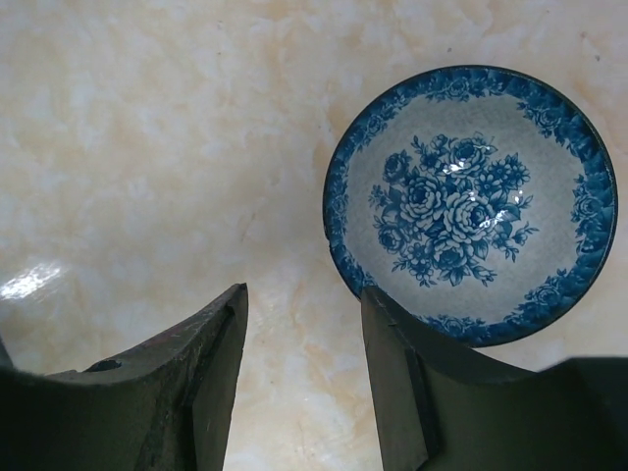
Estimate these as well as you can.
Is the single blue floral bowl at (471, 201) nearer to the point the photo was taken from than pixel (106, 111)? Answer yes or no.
yes
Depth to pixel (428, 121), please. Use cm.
18.9 centimetres
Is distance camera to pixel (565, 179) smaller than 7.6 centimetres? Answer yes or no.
no
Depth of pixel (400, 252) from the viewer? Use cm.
20.4 centimetres
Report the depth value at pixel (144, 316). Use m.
0.245 metres
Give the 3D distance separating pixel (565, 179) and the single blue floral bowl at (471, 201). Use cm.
4.4 centimetres
